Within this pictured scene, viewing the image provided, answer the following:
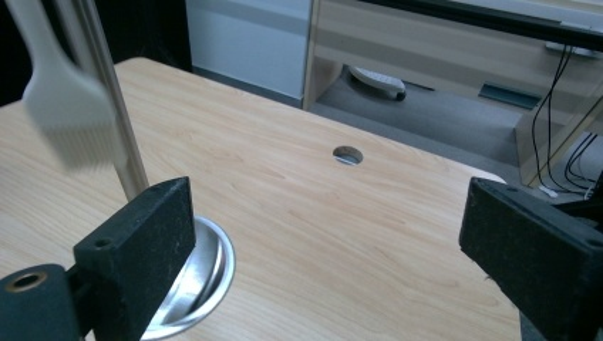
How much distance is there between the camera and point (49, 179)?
1.335 ft

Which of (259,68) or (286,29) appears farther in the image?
(259,68)

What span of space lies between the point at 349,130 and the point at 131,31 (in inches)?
61.59

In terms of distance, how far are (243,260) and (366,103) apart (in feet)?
5.55

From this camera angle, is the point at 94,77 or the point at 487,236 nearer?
the point at 487,236

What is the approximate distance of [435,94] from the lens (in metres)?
2.08

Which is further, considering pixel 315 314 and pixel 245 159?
pixel 245 159

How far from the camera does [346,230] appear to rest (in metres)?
0.39

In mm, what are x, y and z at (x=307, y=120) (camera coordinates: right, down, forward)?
(13, -94, 580)

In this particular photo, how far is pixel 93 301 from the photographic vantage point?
0.06 metres

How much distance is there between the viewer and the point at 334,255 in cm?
36.1

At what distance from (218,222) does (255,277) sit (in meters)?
0.09

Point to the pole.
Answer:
(117, 128)

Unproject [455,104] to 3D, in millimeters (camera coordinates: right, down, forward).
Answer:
(1004, -426, 1994)

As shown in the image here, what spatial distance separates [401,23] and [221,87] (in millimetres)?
1024

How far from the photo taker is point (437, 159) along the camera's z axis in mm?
522

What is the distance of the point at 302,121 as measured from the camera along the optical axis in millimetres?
572

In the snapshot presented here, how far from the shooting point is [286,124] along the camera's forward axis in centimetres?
56.2
